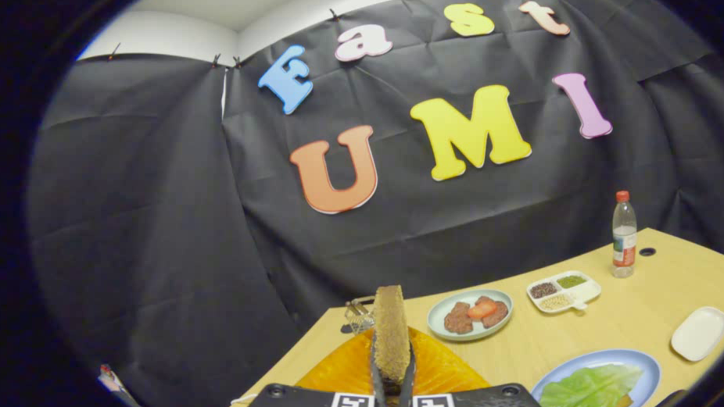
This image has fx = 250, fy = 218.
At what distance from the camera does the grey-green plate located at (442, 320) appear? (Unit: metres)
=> 0.505 m.
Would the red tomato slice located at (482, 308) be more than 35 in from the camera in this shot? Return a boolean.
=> False
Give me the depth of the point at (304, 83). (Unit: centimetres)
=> 90.7 cm.
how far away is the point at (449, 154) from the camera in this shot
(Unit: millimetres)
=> 775 mm.
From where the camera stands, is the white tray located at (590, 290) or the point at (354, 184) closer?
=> The white tray located at (590, 290).
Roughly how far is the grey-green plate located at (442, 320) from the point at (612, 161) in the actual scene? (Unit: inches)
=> 35.5 in.
